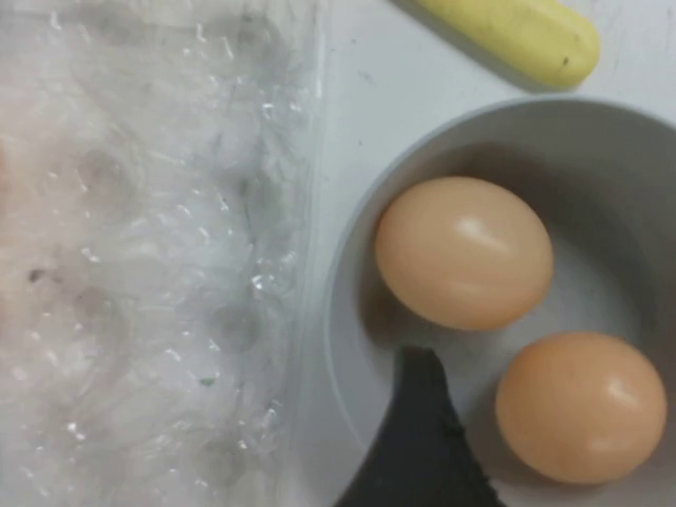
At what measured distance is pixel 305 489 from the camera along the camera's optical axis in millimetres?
227

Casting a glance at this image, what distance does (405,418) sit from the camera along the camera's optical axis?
0.086 metres

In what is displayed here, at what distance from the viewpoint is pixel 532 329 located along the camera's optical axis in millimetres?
207

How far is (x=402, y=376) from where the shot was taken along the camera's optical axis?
0.325 ft

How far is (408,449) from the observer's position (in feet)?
0.252

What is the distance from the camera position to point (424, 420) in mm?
85

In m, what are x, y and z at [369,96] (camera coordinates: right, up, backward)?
(0.009, 0.054, -0.212)

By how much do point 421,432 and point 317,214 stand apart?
0.455 feet

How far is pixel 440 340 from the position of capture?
0.210 metres

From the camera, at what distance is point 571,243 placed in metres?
0.206

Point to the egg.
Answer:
(463, 250)

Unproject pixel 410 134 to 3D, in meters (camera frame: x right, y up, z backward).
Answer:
(0.023, 0.041, -0.210)
